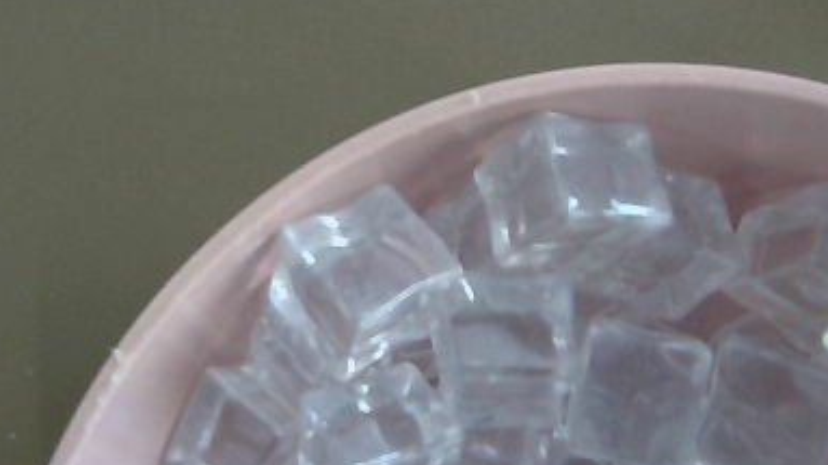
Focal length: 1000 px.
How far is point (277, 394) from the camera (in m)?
0.178
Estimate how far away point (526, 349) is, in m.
0.174
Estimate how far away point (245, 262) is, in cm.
16.2
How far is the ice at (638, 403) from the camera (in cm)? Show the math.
Actual size ~ 2.3 cm
Edge pixels: (625, 464), (655, 331)
Size in the image = sqrt((655 - 625)**2 + (464 - 331)**2) = 136 px
Distance from the camera = focal length * actual size / size in the image = 1000 * 2.3 / 136 = 16.9 cm
